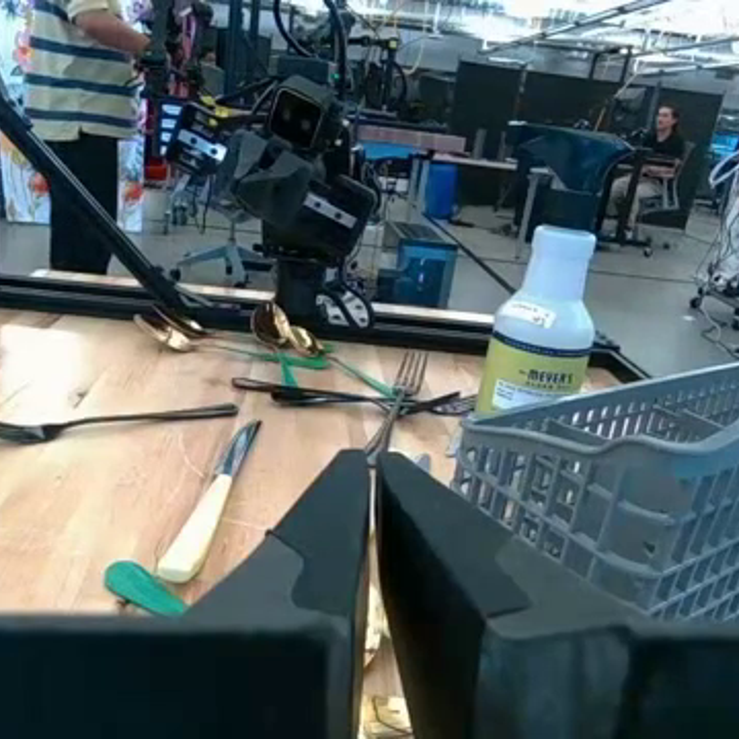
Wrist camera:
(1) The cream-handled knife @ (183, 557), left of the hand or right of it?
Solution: left
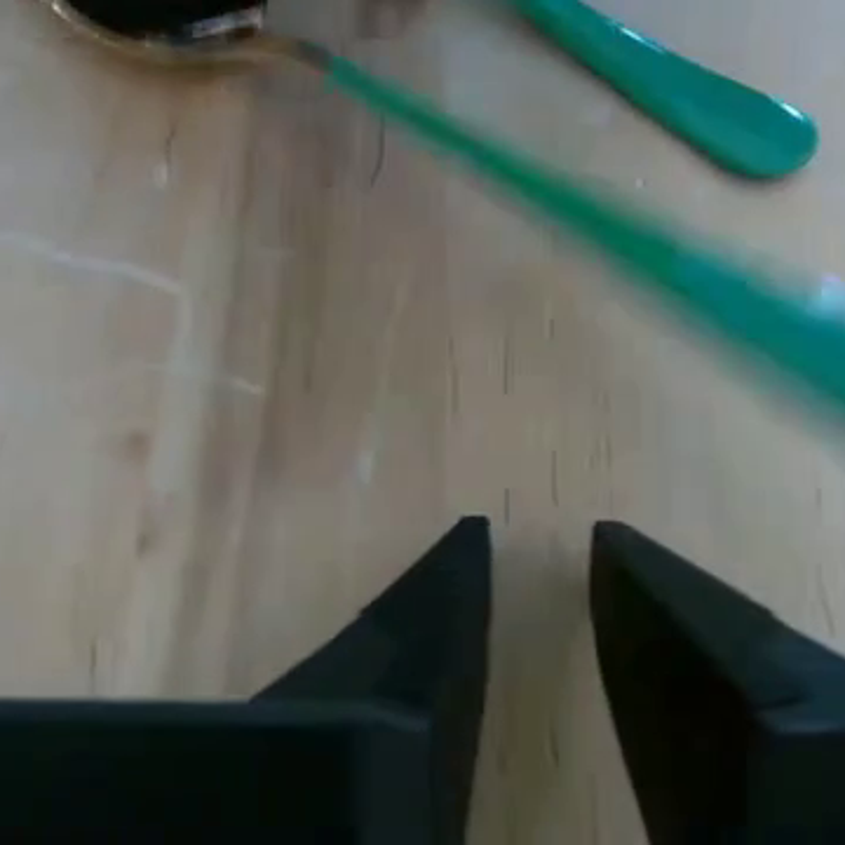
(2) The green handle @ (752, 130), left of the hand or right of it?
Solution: right
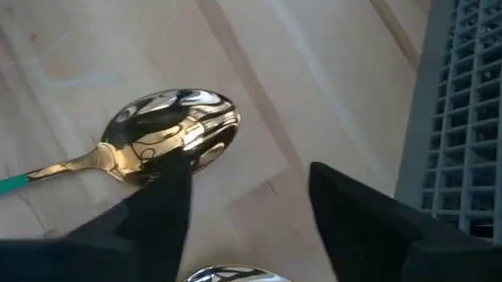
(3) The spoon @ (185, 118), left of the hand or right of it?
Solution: left
